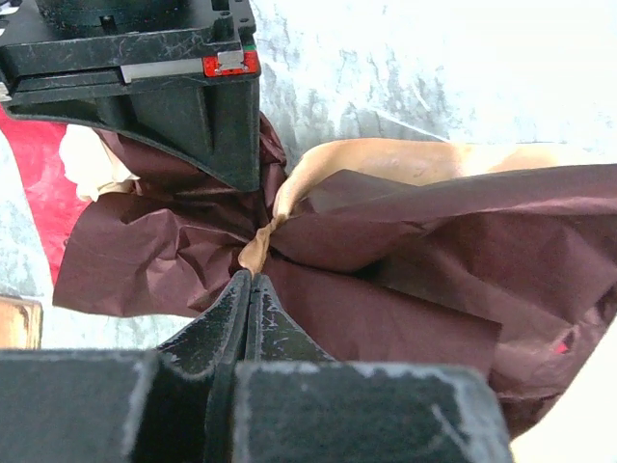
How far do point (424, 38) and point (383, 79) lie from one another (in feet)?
0.103

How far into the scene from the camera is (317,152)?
0.752ft

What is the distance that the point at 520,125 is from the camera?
0.237 m

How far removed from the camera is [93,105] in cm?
16.2

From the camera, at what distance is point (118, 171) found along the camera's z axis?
0.701 feet

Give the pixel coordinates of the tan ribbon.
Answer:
[280,217]

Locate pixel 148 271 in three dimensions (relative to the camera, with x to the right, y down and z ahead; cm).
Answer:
(-9.3, 2.3, 23.6)

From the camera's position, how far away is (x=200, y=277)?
233mm

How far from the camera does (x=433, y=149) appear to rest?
235mm

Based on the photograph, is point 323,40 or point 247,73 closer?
point 247,73

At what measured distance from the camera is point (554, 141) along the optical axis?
0.773 feet

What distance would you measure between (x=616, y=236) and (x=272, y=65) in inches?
7.54

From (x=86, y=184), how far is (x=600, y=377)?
11.83 inches

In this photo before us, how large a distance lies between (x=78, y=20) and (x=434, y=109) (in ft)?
0.603

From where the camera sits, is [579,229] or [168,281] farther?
[168,281]

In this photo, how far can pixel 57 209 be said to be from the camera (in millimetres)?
232

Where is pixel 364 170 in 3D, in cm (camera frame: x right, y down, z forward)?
(3.1, -3.4, 23.7)

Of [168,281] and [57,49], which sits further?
[168,281]
